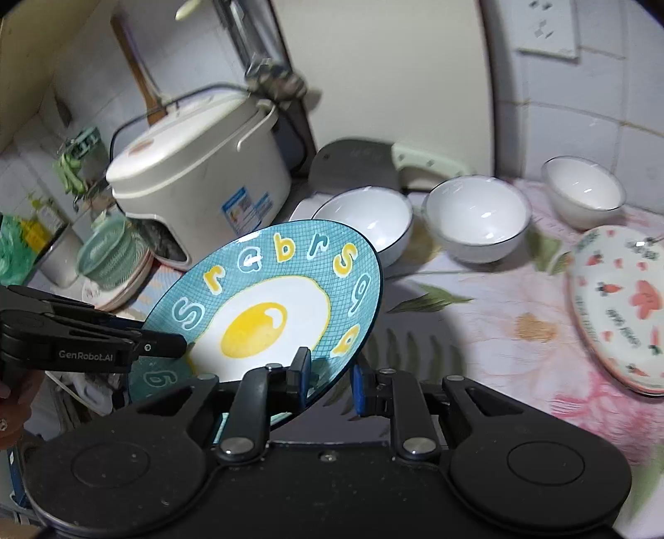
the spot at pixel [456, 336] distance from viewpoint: 0.275 metres
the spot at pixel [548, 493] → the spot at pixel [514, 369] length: 0.240 metres
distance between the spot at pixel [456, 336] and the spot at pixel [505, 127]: 0.298 metres
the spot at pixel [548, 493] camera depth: 0.035 metres
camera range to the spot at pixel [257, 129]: 0.367 metres
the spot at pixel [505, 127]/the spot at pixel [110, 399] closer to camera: The spot at pixel [505, 127]
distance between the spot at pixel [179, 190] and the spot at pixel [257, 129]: 0.134 metres
